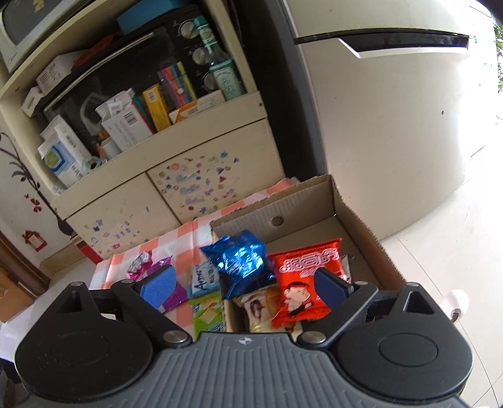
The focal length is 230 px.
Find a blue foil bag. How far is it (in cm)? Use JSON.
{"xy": [240, 262], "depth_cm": 26.2}
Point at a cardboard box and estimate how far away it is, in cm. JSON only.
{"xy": [302, 204], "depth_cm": 33.6}
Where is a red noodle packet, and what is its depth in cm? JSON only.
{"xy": [303, 279], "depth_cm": 23.7}
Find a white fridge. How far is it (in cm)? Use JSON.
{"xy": [393, 126], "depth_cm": 36.6}
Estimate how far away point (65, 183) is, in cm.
42.5
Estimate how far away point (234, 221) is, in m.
0.331
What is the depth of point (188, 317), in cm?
32.6
